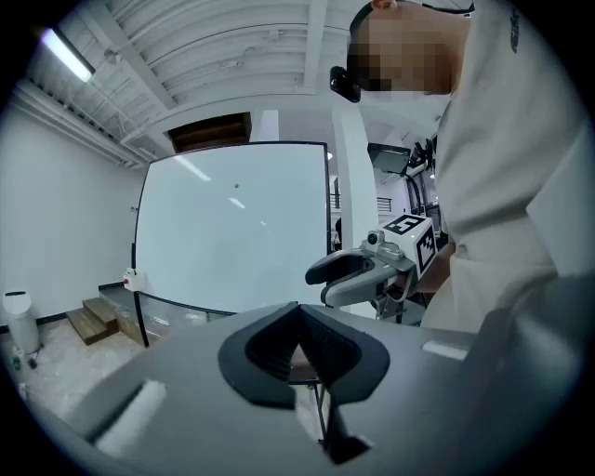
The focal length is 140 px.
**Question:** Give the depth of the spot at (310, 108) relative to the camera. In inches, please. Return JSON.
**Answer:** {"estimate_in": 47.8}

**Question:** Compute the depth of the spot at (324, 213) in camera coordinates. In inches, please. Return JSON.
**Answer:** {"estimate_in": 25.2}

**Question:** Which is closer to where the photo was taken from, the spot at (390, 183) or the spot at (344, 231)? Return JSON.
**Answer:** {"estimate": "spot at (344, 231)"}

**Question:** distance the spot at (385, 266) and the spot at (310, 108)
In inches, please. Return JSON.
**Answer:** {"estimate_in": 70.5}

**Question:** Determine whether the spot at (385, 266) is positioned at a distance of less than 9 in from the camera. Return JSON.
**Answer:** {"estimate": true}

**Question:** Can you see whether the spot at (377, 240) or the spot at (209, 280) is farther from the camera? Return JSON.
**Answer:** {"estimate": "spot at (209, 280)"}

